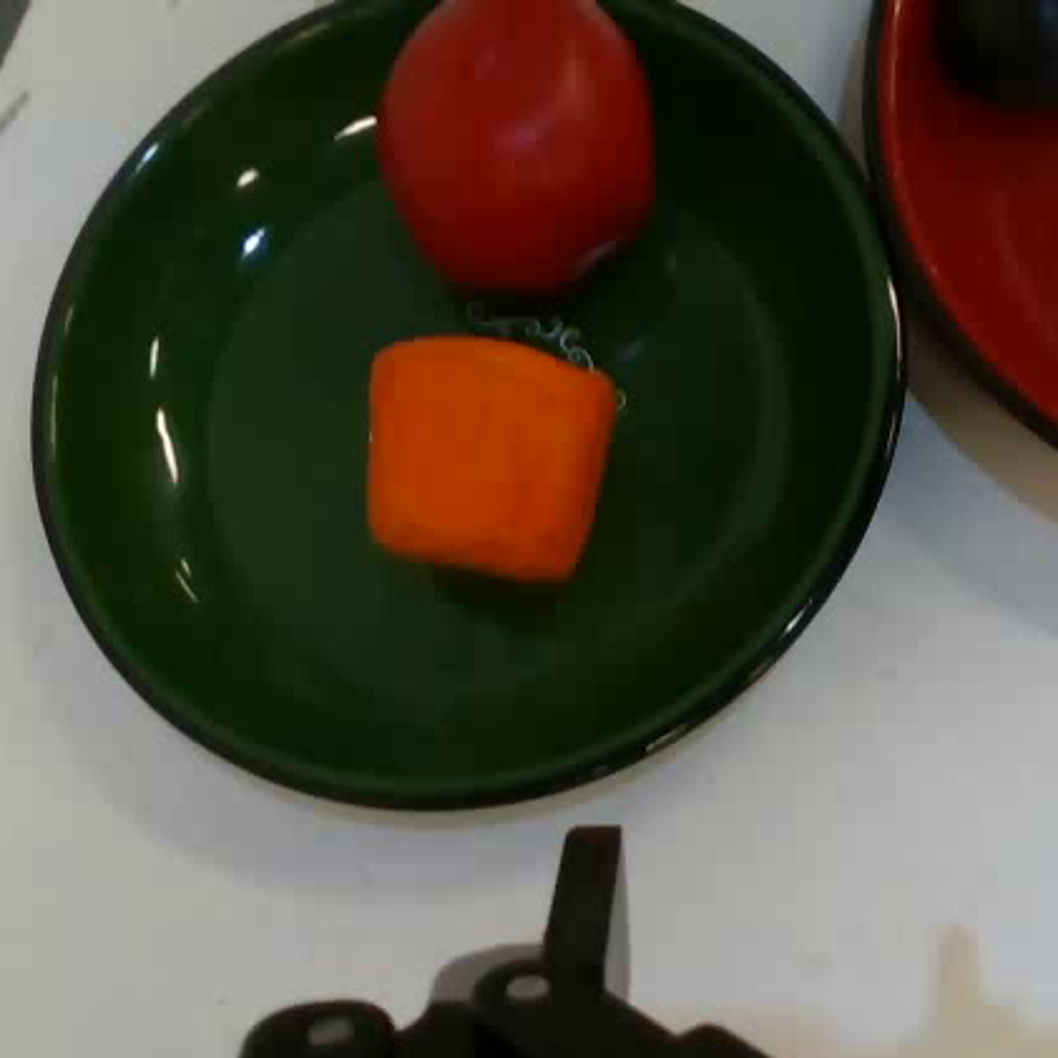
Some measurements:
To get to the red tomato at (516, 114), what vertical direction in the photo does the orange block at (488, 428) need to move in?
Options: up | down
up
what's the camera-frame offset from the green plate at (242, 275) to the red tomato at (516, 114) (left/right, up/down, forward/back)?
Options: right by 3.3 in / up by 1.0 in / back by 2.6 in | right by 3.3 in / down by 1.0 in / back by 2.6 in | left by 3.3 in / down by 1.0 in / back by 2.6 in | left by 3.3 in / up by 1.0 in / back by 2.6 in
right by 3.3 in / up by 1.0 in / back by 2.6 in
If the green plate at (242, 275) stays put, which way does the orange block at (488, 428) go to reach it, right or left?
Options: right | left
left
Is the orange block at (488, 428) under 0.86 in across?
Options: No | Yes
No
